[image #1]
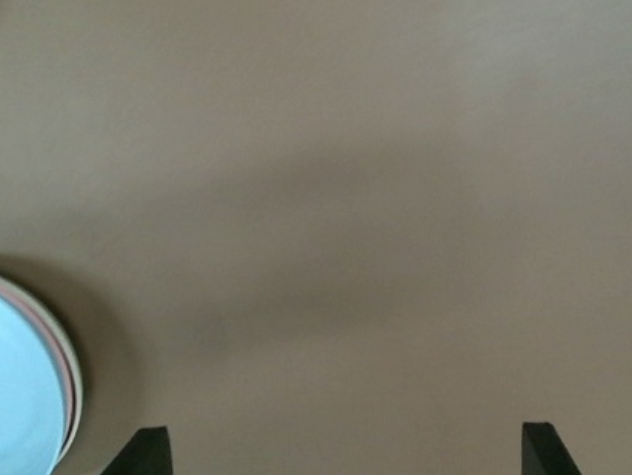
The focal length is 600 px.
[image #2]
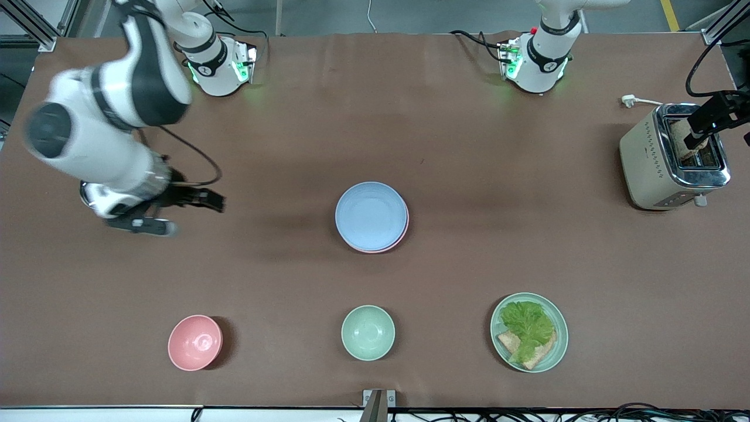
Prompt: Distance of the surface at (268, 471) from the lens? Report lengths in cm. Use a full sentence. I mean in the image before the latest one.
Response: The surface at (268, 471) lies at roughly 50.6 cm from the camera.

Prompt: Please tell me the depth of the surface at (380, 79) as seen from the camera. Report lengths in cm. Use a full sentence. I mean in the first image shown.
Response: The camera is separated from the surface at (380, 79) by 42.0 cm.

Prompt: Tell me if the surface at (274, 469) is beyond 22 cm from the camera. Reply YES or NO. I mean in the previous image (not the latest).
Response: YES

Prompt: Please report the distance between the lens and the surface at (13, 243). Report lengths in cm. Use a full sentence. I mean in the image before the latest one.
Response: The distance from the camera to the surface at (13, 243) is 50.2 cm.

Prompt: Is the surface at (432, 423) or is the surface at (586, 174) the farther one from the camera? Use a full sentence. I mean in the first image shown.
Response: For the surface at (432, 423) versus the surface at (586, 174), the deeper object is the surface at (432, 423).

